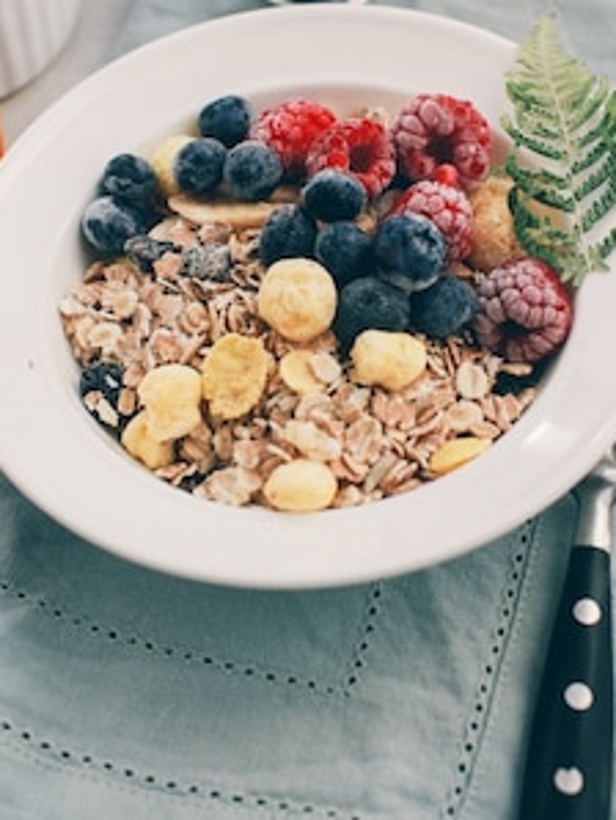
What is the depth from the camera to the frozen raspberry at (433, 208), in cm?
40.8
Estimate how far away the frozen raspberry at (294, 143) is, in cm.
43.8
